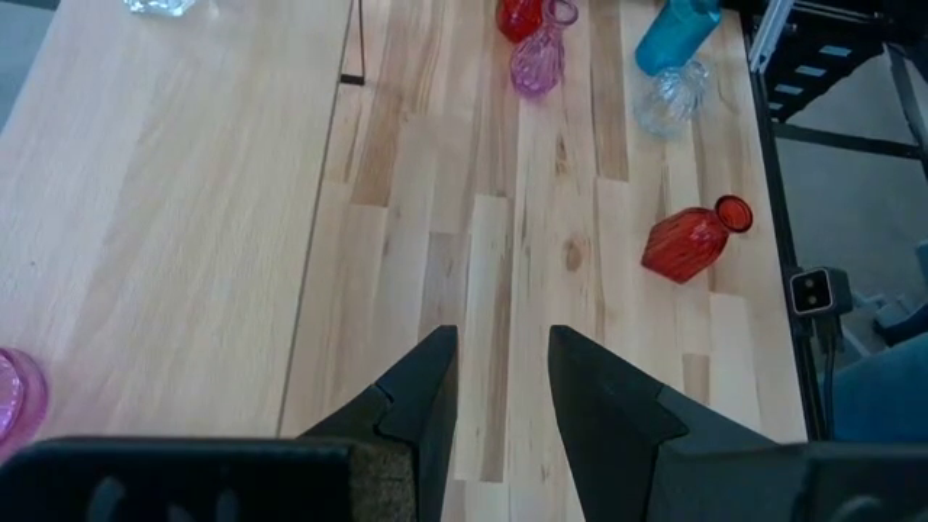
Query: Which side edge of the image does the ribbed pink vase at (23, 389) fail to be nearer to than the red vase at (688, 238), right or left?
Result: right
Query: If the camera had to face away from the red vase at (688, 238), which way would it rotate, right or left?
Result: left
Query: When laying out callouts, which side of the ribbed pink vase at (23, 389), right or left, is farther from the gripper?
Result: left
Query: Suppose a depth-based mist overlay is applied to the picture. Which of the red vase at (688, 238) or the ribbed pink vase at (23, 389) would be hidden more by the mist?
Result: the red vase
